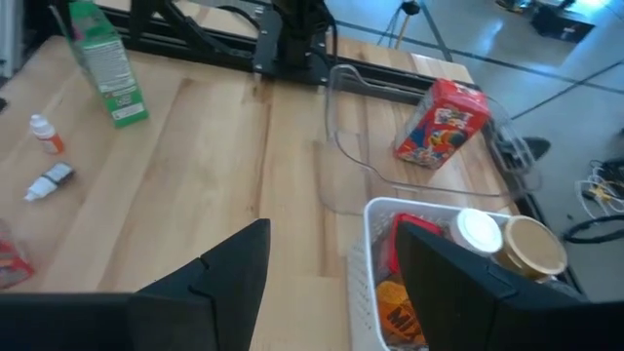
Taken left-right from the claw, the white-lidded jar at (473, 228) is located 5.4 in right.
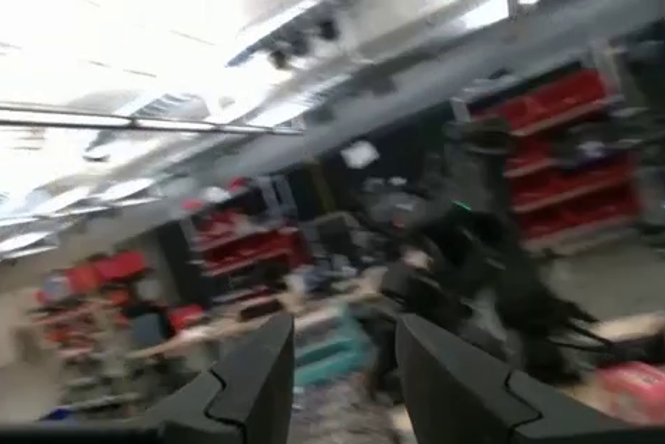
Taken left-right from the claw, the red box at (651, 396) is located 10.7 in right.
